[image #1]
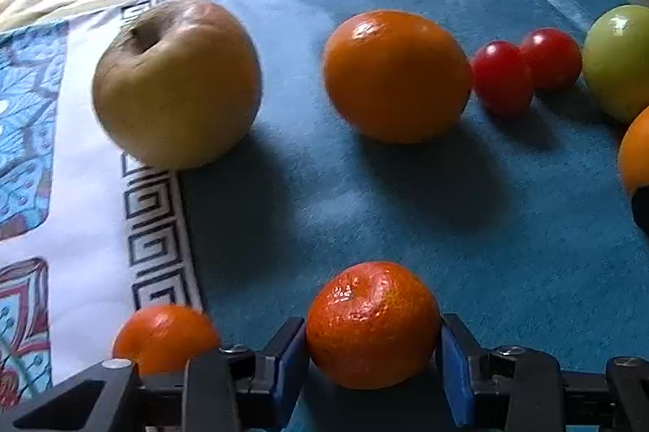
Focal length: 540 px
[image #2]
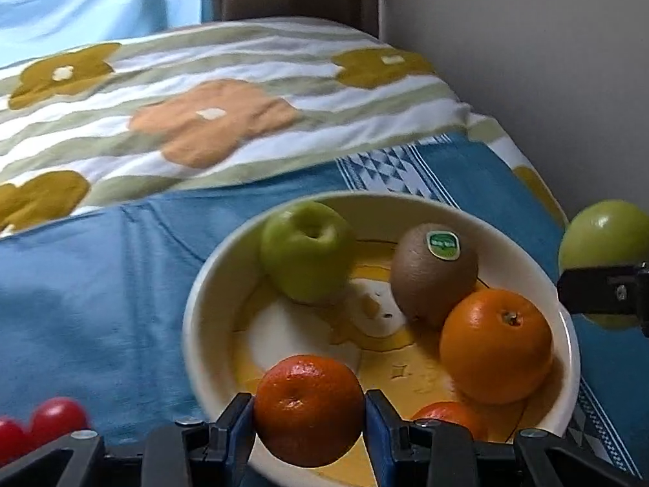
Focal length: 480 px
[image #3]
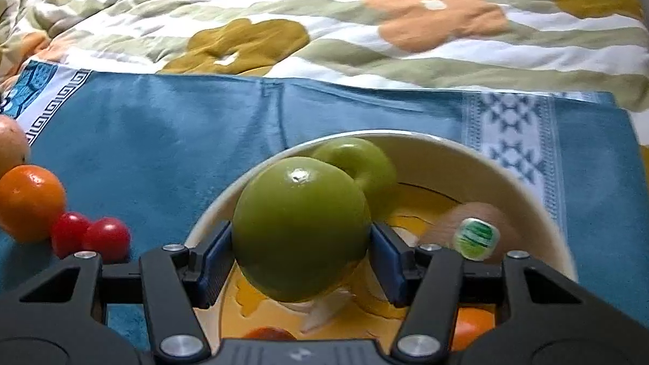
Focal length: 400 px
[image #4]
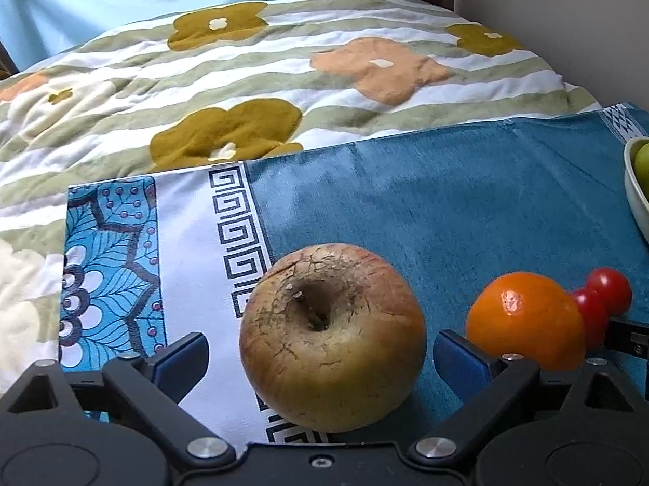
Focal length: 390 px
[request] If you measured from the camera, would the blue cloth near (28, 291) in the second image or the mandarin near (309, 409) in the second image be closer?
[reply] The mandarin is closest.
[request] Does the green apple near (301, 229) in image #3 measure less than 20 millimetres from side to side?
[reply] no
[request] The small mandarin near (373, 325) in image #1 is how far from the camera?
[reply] Maybe 135 millimetres.
